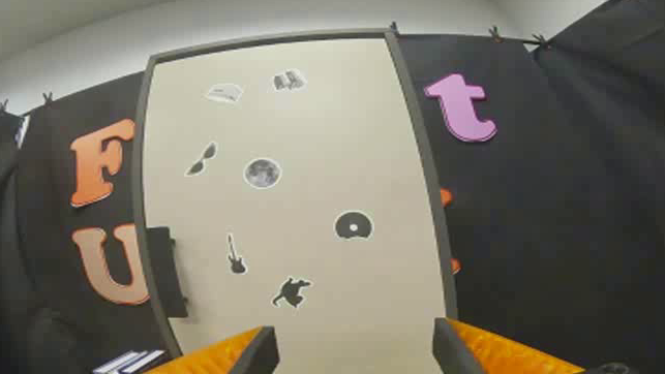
How far would I have to move to get from the point at (149, 196) to the point at (259, 4) in a straight line?
A. 3639 mm B. 1770 mm
B
How far would I have to move to get from the point at (484, 290) to the point at (103, 301) in a straight line?
A. 766 mm B. 1856 mm C. 1193 mm D. 492 mm
C
How far would I have to move to get from the point at (59, 262) to the point at (409, 283) in a straight line?
A. 1170 mm B. 1994 mm
A
